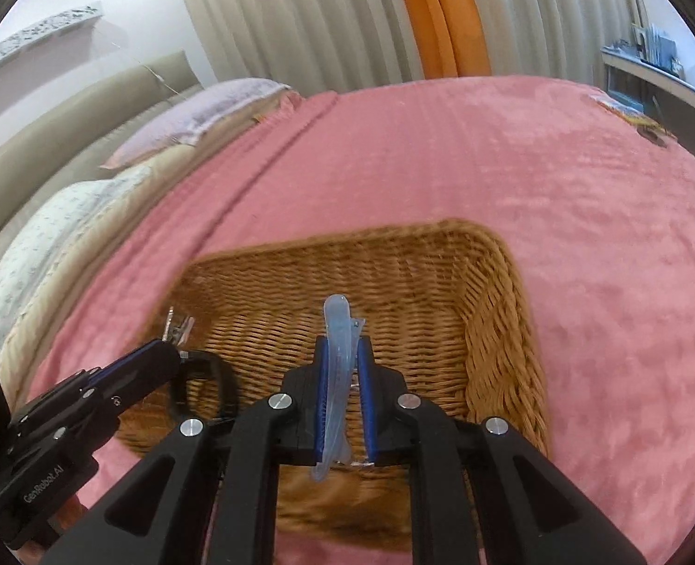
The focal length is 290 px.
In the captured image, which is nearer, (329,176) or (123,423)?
(123,423)

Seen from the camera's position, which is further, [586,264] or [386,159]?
[386,159]

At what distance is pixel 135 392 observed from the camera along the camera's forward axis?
0.09 m

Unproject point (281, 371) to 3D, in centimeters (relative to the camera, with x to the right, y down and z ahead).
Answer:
(-4.9, 6.7, 20.5)

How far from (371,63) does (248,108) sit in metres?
1.01

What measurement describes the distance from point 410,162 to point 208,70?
80.01 inches

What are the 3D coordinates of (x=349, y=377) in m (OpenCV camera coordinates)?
(0.001, 0.039, 0.113)

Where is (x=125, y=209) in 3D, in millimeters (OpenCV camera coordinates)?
(-455, -148, 444)

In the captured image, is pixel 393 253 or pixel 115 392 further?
pixel 393 253

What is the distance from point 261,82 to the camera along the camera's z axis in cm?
95.9

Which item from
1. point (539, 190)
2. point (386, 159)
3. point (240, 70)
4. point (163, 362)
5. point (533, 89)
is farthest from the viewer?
point (240, 70)

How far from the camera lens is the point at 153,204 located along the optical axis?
20.20 inches

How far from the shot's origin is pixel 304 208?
0.38m

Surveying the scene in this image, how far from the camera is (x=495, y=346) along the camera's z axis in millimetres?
138

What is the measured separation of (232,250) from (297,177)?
27.1cm

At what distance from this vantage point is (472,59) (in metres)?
1.18

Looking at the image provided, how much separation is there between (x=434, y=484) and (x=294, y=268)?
0.653ft

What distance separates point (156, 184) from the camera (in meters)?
0.51

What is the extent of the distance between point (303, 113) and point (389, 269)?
0.88m

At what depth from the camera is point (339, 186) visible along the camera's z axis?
15.72 inches

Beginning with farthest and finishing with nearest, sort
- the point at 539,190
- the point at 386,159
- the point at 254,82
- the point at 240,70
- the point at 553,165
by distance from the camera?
the point at 240,70 → the point at 254,82 → the point at 386,159 → the point at 553,165 → the point at 539,190

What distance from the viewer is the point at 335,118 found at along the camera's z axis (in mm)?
718

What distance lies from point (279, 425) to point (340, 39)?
6.231ft
